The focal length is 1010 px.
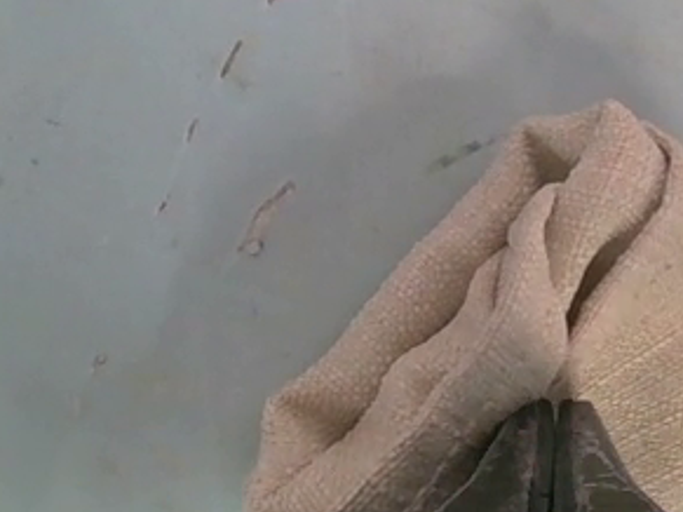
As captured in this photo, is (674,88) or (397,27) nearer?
(397,27)

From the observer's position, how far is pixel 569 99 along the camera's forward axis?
0.154 m

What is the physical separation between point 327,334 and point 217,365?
1.5 cm

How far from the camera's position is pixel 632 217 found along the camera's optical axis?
0.142 m

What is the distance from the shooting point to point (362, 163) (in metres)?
0.142

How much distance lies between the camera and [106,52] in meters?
0.127

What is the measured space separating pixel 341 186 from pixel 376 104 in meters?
0.012

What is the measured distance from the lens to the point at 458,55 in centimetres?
14.6

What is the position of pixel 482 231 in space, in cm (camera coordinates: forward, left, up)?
(14.2, -2.0, 0.4)

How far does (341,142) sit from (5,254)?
0.043m

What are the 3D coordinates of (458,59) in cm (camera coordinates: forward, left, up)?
(14.6, -1.7, 2.8)

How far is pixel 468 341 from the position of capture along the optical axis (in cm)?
13.0

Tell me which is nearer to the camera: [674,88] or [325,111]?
[325,111]

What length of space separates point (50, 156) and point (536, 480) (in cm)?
6.7

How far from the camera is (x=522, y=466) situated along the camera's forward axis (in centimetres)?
10.8

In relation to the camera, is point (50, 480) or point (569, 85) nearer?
point (50, 480)

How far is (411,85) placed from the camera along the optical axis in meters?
0.144

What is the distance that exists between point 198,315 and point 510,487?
0.163ft

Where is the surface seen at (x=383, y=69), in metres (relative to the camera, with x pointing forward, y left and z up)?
(0.142, -0.006, 0.026)

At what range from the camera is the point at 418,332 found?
13.9 centimetres
